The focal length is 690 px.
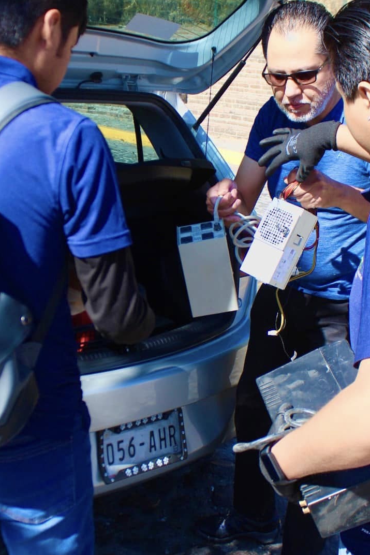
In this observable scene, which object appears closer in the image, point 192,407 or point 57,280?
point 57,280

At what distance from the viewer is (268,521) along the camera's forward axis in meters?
2.73

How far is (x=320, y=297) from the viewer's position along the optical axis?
2.37 meters

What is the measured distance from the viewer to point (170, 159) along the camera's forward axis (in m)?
2.87

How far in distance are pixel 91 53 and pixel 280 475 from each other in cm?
220

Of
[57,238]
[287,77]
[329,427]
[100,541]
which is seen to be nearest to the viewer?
[329,427]

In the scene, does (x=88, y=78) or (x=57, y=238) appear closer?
(x=57, y=238)

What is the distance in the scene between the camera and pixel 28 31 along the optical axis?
1.40 meters

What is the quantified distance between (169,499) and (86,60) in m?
1.91

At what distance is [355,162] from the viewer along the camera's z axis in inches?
89.8

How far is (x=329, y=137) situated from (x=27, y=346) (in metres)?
1.05

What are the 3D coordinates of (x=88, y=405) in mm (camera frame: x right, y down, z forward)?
(-295, 390, 2090)

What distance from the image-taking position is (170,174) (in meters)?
2.74

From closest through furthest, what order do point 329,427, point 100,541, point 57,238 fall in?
point 329,427, point 57,238, point 100,541

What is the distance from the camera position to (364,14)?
1305mm

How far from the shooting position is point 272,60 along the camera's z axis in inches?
89.9

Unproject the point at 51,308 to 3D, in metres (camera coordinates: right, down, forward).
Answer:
(-0.27, 0.06, 1.39)

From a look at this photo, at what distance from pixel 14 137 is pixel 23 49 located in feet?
0.83

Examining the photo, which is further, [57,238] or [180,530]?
[180,530]

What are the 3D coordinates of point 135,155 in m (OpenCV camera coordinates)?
(-0.26, -0.64, 3.64)

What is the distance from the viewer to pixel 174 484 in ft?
10.1

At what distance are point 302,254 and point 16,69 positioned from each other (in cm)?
120

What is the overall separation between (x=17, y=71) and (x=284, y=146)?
90cm
